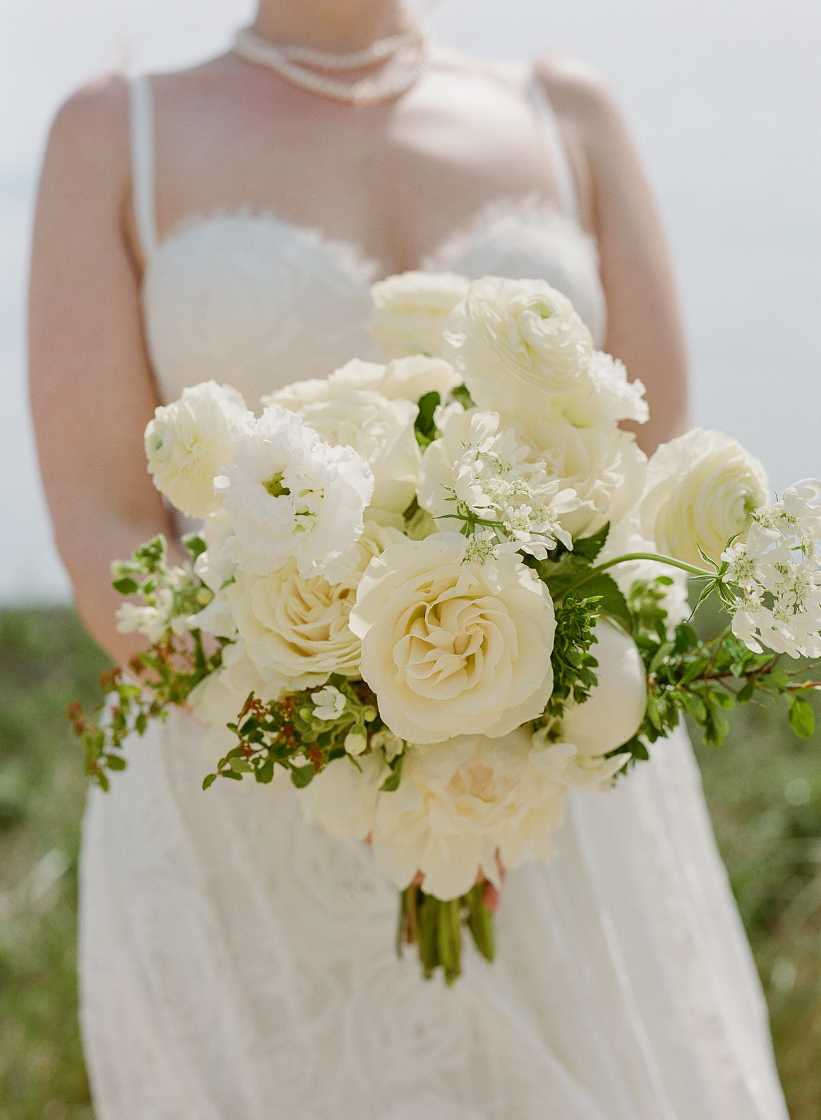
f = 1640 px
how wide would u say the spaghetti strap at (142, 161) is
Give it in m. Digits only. 0.014
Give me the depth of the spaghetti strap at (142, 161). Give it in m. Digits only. 1.033
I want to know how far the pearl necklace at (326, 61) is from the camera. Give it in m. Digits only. 1.082
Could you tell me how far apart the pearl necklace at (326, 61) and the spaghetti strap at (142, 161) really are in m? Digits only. 0.146
